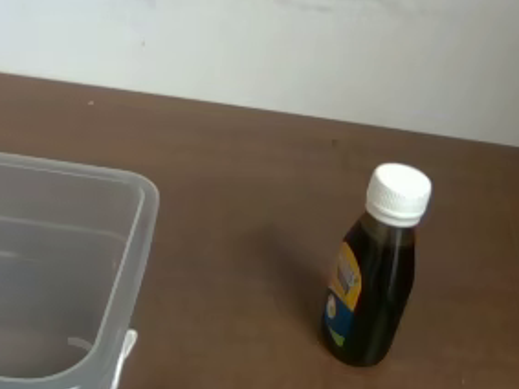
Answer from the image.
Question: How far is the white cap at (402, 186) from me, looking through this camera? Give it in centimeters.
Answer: Close to 29.4cm.

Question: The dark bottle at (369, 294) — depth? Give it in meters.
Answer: 0.313m, roughly.

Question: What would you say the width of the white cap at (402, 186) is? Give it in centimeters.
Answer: Looks like 2.9cm.

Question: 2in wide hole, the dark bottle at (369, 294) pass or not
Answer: yes

